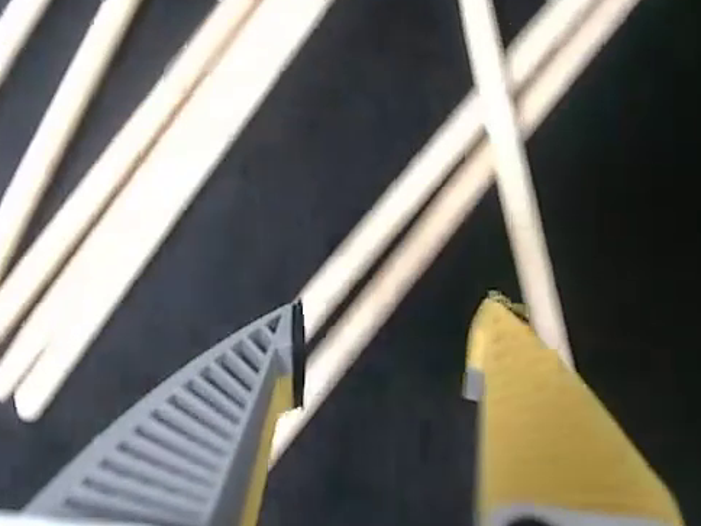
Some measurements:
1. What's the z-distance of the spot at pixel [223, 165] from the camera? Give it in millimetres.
That's 137 millimetres.
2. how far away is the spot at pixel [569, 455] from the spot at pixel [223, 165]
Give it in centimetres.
I'd say 8.6 centimetres.
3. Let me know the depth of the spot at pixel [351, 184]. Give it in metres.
Estimated at 0.138 metres.
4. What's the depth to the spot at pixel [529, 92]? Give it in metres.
The spot at pixel [529, 92] sits about 0.137 metres away.
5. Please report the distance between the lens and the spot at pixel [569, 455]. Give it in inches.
It's 3.7 inches away.
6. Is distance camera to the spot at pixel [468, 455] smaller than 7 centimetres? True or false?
False
